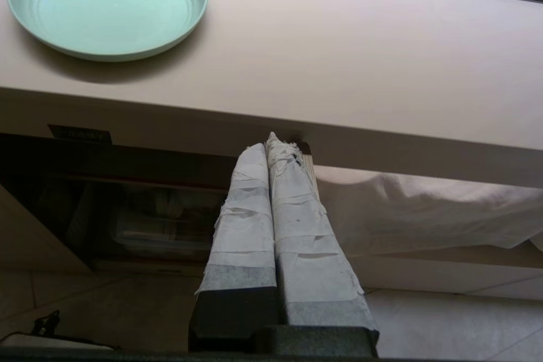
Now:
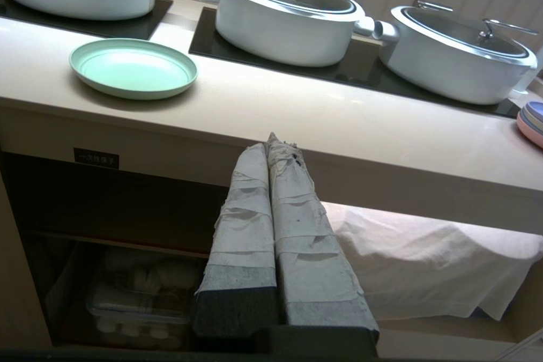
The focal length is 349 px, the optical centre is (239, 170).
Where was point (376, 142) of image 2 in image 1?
[464, 100]
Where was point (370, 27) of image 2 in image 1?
out of view
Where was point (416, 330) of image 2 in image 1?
[452, 259]
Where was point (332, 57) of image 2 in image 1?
out of view
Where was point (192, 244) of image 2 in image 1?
[214, 180]
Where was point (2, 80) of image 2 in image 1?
out of view
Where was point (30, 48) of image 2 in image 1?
out of view
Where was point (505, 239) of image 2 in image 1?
out of view
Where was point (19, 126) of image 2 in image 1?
out of view
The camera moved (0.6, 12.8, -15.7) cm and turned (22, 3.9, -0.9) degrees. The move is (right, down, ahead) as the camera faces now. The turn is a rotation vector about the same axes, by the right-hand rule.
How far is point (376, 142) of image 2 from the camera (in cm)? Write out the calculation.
Same point in image 1: (464, 100)
Lens distortion: small
Without the rotation = (464, 100) rotated by (-22, -3.9, 0.9) degrees = (432, 239)
Disparity in y = 239 - 142 = 97 px
Pixels from centre = 239 - 170 = 69 px
Depth = (focal length * move down - pixels from centre * move ahead) / disparity = (349 * 12.8 - 69 * (-15.7)) / 97 = (4467.2 - (-1083.3)) / 97 = 5550.5 / 97 = 57.2 cm
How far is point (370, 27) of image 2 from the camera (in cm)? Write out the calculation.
Same point in image 1: out of view, so can't triangulate
Depth by eye ≈ 81.4 cm
